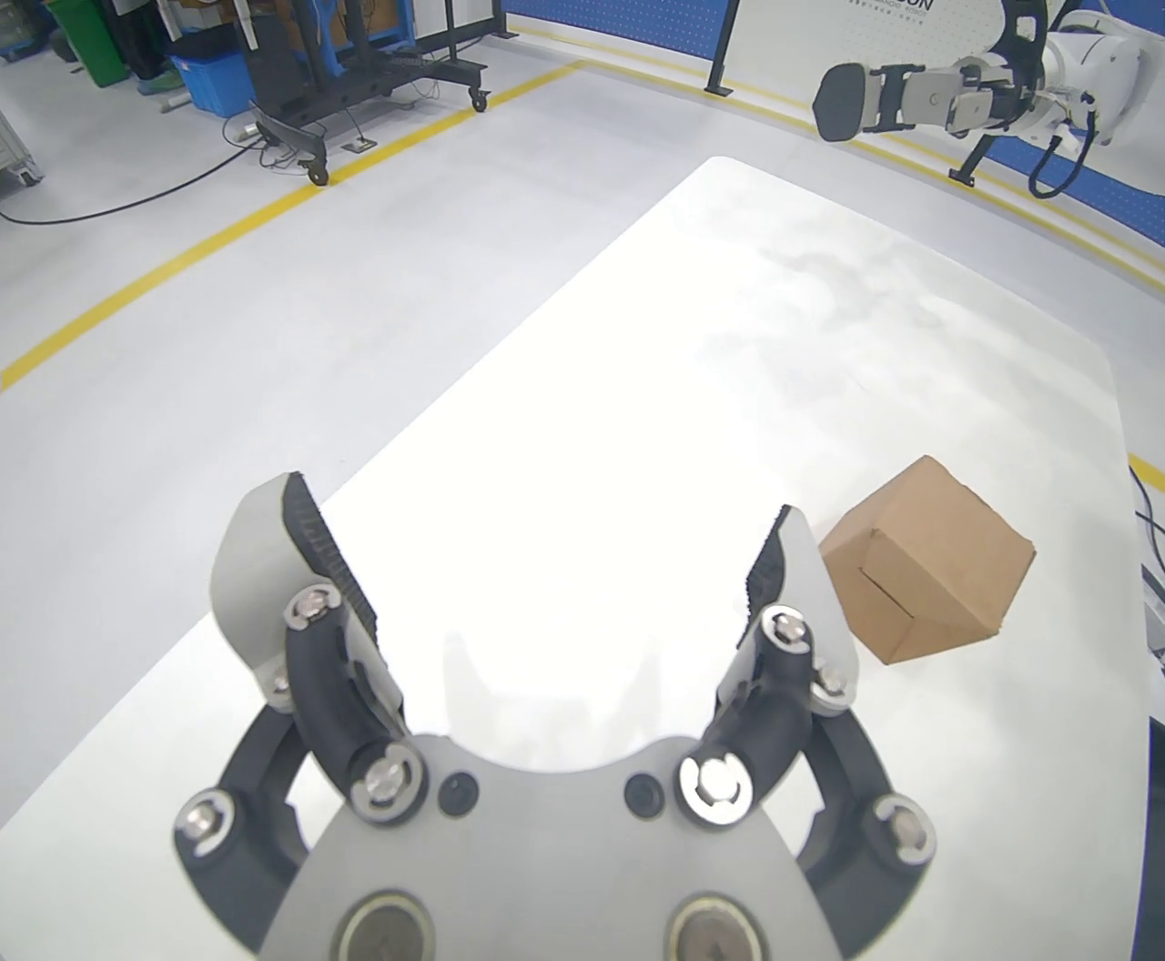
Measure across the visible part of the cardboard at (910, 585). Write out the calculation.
Physical size ≈ 11.0 cm
Edge pixels: (863, 641), (983, 501)
Apparent size = √((983 - 863)² + (641 - 501)²) = 184 px
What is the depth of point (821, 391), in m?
0.396
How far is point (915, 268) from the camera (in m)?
0.522
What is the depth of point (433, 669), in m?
0.243
